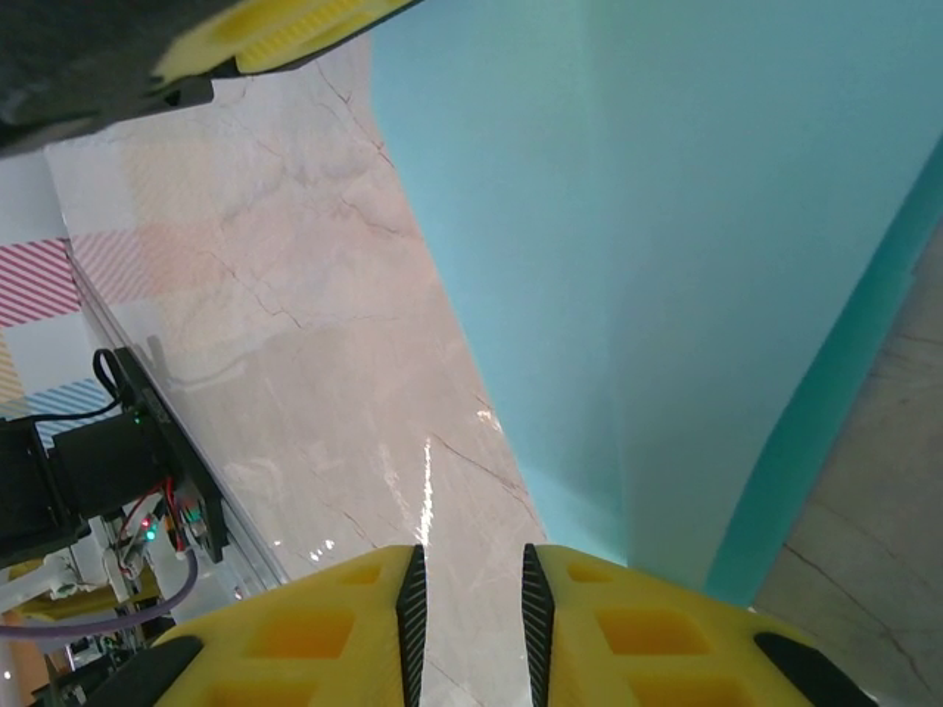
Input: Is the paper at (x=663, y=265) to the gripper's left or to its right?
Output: right
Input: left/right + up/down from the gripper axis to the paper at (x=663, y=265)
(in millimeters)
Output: 25 to the right and 49 up
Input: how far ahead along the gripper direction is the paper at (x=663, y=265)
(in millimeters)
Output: 8
